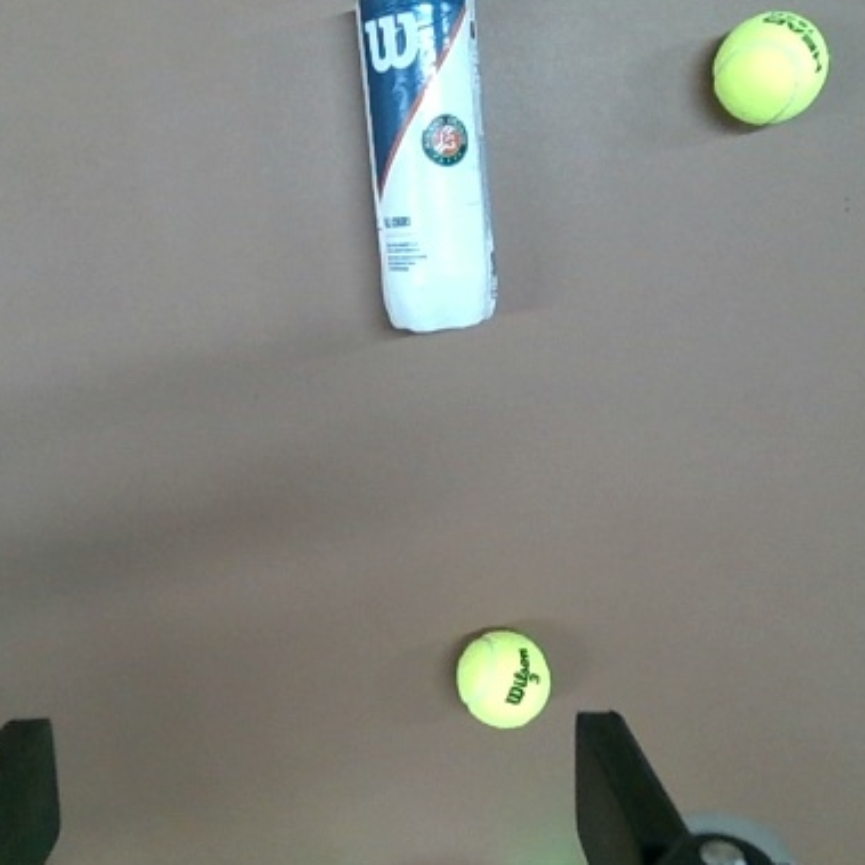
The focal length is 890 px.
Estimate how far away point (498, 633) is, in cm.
65.8
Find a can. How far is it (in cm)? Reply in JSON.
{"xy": [427, 151], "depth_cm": 52.9}
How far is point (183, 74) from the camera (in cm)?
58.5
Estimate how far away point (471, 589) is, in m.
0.672
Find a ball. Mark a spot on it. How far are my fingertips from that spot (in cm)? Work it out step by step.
Where the fingertips would meet: pixel (316, 729), depth: about 16.4 cm
Ball: pixel (774, 67), depth: about 53.3 cm
Forward = object depth - fingertip depth = 53.3 - 16.4 = 36.9 cm
Right of the fingertips: about 25.4 cm
Down from the fingertips: about -26.7 cm
Total distance = sqrt(forward^2 + right^2 + down^2) = sqrt(36.9^2 + 25.4^2 + (-26.7)^2) = 52.2 cm
